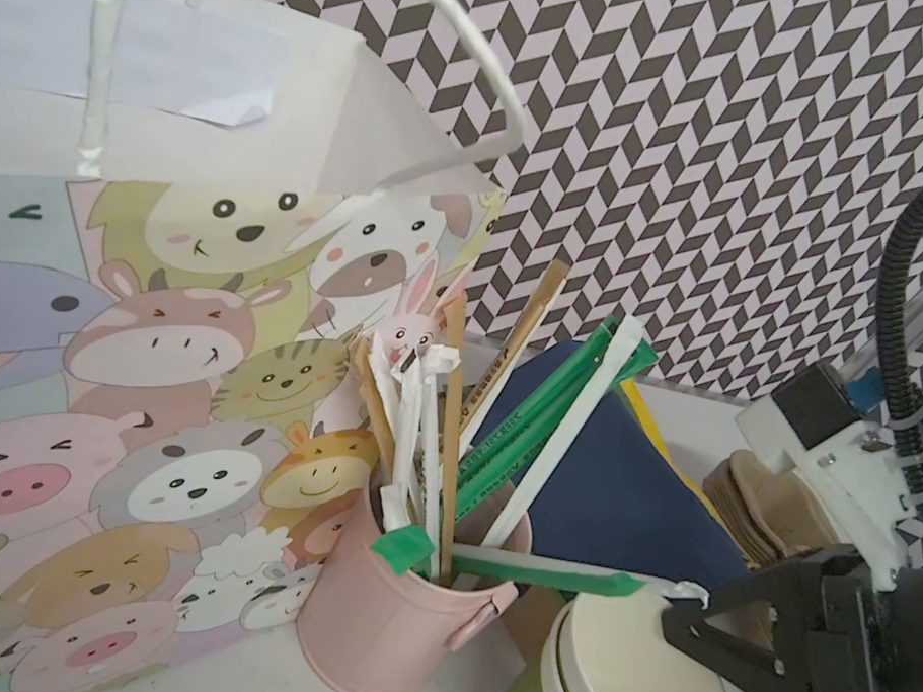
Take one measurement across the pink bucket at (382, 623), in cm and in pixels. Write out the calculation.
Actual span ~ 7.6 cm
Edges: (318, 578), (449, 652)
Apparent span = sqrt((449 - 318)**2 + (652 - 578)**2) = 150 px
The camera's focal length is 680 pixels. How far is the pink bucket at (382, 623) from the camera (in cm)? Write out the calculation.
Depth = focal length * actual span / apparent span = 680 * 7.6 / 150 = 34.5 cm
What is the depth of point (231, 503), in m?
0.280
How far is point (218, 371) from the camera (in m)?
0.219
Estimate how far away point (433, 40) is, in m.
0.491
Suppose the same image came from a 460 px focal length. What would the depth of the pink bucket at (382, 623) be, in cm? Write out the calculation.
Depth = focal length * actual span / apparent span = 460 * 7.6 / 150 = 23.3 cm
